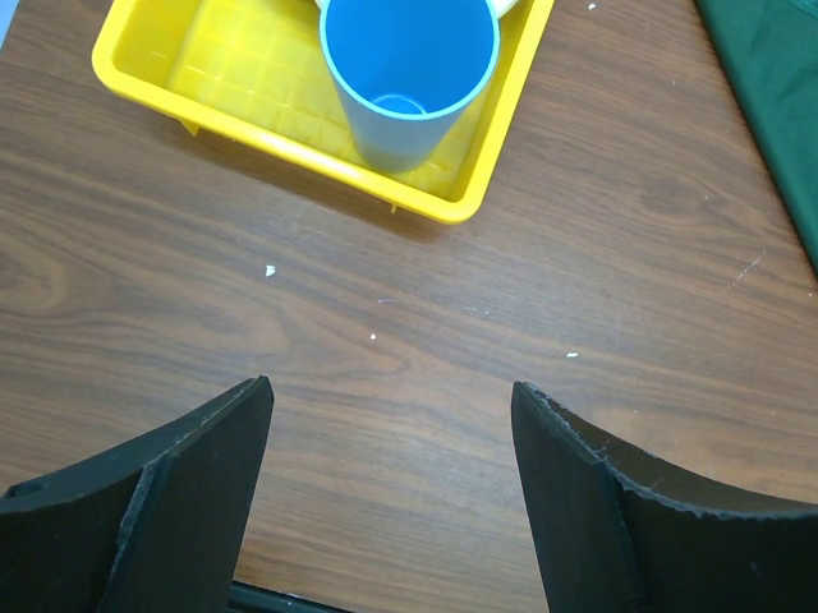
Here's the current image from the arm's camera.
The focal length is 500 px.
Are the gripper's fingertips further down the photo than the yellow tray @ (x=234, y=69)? Yes.
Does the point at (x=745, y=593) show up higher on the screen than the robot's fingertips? No.
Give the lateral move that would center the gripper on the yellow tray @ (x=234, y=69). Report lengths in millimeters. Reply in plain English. The lateral move that lines the hand up with the yellow tray @ (x=234, y=69) is 122 mm to the left.
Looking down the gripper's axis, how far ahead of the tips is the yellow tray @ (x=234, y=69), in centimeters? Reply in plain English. The yellow tray @ (x=234, y=69) lies ahead of the gripper tips, along the gripper axis, by 29 cm.
